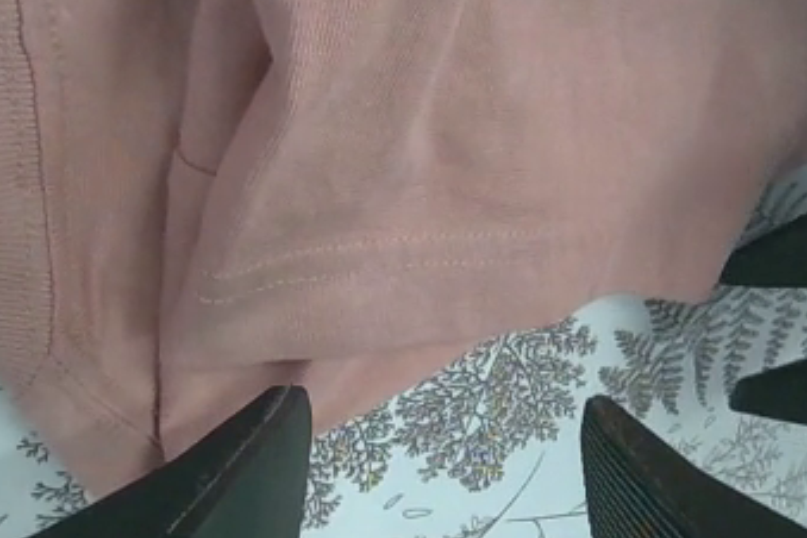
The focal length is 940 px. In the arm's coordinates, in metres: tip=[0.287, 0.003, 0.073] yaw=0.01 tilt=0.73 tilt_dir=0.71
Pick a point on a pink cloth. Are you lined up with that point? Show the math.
Pink cloth: pixel (324, 51)
Going straight down, the gripper lands at: (324, 322)
Offset right in the picture ≈ -0.008 m
Offset up in the picture ≈ 0.055 m
Picture right, in the arm's axes = (cos(yaw), sin(yaw)) = (cos(0.01), sin(0.01)) = (1.000, 0.010)
Picture up, in the arm's axes = (-sin(yaw), cos(yaw)) = (-0.010, 1.000)
Move = offset right · picture right + offset up · picture up = -0.008 · (1.000, 0.010) + 0.055 · (-0.010, 1.000) = (-0.009, 0.055) m
Target = tip + move = (0.287, 0.003) + (-0.009, 0.055) = (0.278, 0.058) m
Length of the move = √((-0.009)² + 0.055²) = 0.056 m
Lined up (within 0.02 m)? 0.056 ≥ 0.02, so no
